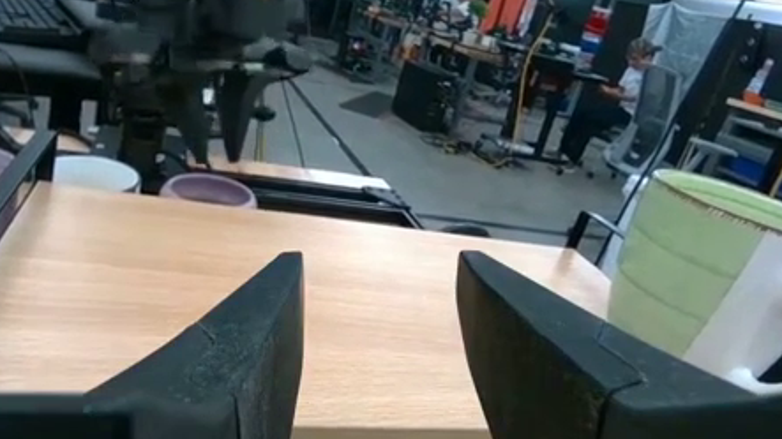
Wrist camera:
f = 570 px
Distance from the claw tips to the mug at 735,260 is estimated at 7.6 in.
